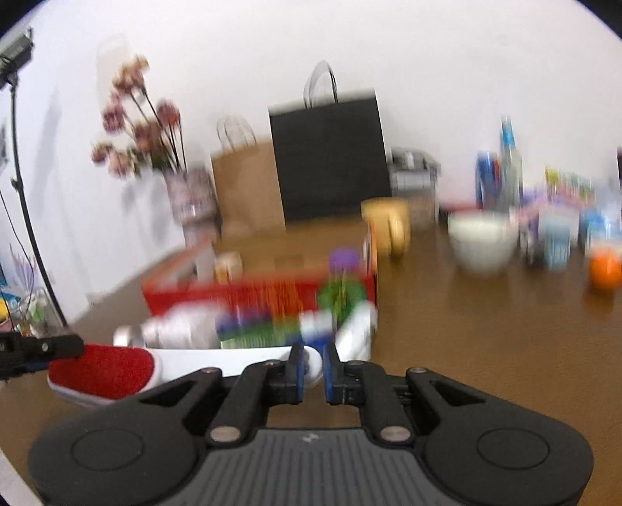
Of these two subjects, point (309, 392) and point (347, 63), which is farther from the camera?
point (347, 63)

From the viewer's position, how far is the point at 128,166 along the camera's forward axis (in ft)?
2.032

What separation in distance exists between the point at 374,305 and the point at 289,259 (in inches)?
10.74

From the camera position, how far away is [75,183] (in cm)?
89.7

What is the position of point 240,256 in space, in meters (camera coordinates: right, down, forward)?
(-0.146, -0.050, 0.573)

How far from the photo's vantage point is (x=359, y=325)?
289 millimetres

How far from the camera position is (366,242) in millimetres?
488

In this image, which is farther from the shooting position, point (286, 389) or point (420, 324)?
point (420, 324)

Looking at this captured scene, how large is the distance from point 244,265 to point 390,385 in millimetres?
528

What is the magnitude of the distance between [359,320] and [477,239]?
21.6 cm

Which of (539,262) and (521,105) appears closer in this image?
(539,262)

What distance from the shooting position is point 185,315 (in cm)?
32.8

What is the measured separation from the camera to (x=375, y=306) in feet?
1.064

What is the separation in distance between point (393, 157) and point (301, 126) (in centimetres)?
22.3

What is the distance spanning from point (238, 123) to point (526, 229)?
760 millimetres

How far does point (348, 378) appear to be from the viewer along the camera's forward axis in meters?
0.098

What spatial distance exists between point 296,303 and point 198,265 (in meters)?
0.277

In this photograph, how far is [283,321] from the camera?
31.5 cm

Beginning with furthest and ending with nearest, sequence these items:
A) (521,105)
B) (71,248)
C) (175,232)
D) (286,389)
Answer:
(71,248) > (175,232) > (521,105) > (286,389)

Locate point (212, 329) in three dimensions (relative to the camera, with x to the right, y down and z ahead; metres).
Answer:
(-0.112, 0.054, 0.309)

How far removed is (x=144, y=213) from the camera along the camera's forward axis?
2.933ft

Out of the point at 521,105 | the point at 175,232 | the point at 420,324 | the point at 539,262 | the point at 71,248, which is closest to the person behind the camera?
the point at 420,324

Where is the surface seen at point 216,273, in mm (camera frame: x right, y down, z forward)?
(-181, -16, 527)
